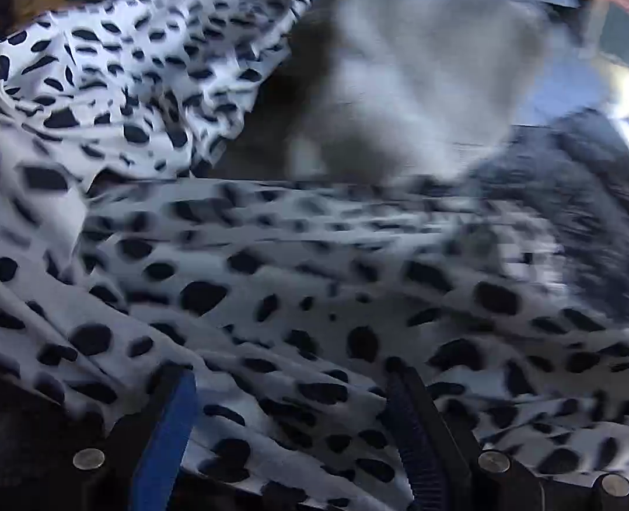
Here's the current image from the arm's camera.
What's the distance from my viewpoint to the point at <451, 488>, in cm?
6.1 cm
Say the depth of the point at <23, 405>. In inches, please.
7.1 in
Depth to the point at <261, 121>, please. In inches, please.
11.7 in
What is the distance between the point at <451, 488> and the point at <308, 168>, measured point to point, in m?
0.229 m
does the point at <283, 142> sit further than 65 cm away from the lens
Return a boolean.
false
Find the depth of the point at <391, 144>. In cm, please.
25.4 cm
